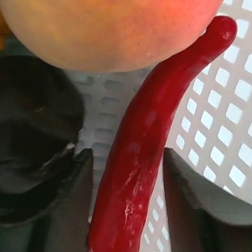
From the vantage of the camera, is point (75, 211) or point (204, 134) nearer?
point (75, 211)

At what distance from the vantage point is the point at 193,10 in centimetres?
7.8

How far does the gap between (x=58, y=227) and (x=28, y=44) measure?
0.055 meters

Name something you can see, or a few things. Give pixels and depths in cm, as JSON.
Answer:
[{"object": "chili", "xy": [151, 117], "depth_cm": 12.1}]

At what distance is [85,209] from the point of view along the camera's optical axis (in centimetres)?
11.5

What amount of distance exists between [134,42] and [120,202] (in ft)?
0.244

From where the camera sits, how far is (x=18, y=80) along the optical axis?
11.6 cm

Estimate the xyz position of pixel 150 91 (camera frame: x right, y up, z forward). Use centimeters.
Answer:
(1.0, 1.4, 11.9)

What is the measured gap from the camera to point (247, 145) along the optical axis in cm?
11.3

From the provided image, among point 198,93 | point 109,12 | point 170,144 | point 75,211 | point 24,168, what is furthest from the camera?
point 170,144

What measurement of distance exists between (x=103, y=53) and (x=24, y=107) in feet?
0.154

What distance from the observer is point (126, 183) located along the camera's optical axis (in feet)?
0.419

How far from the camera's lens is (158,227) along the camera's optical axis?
0.572 feet

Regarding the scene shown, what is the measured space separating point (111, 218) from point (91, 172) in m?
0.022

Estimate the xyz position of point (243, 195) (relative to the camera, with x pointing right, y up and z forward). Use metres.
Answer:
(0.046, -0.027, 0.115)

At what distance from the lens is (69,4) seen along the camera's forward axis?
0.072 meters

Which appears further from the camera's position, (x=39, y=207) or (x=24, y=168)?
(x=24, y=168)

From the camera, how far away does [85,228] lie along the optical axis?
0.389 feet
